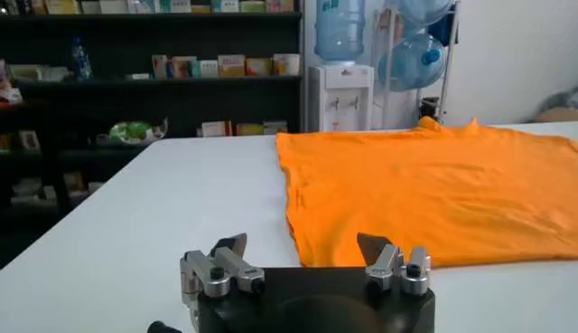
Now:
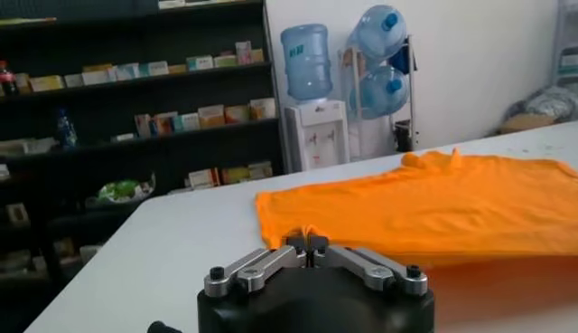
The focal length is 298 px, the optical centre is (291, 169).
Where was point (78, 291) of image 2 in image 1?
[75, 225]
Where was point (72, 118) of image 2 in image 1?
[87, 49]
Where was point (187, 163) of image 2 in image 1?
[201, 112]
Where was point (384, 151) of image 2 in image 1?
[406, 126]
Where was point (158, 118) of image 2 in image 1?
[176, 60]
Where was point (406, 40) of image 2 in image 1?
[453, 7]
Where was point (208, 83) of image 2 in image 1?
[231, 29]
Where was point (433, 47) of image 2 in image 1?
[479, 20]
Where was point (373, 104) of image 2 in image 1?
[404, 75]
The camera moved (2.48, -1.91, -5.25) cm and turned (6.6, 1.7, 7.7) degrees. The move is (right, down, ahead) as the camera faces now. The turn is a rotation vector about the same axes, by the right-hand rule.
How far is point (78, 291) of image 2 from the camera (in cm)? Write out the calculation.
Match in image 1: (75, 225)
Lens distortion: small
Corrected for the turn = (75, 225) rotated by (-6.6, -1.7, -7.7) degrees = (66, 294)
Parallax in x = 66 - 78 = -12 px
Pixels from centre = 66 - 291 = -225 px
Depth = (focal length × move right - pixels from centre × move ahead) / parallax = (298 × 2.48 - (-225) × (-5.25)) / (-12) = (739.04 - 1181.25) / (-12) = -442.21 / (-12) = 36.9 cm
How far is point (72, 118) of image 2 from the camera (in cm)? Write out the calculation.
Match in image 1: (87, 49)
Lens distortion: small
Corrected for the turn = (87, 49) rotated by (-6.6, -1.7, -7.7) degrees = (69, 113)
Parallax in y = 113 - 118 = -5 px, too small to triangulate
Depth by eye ≈ 175.1 cm
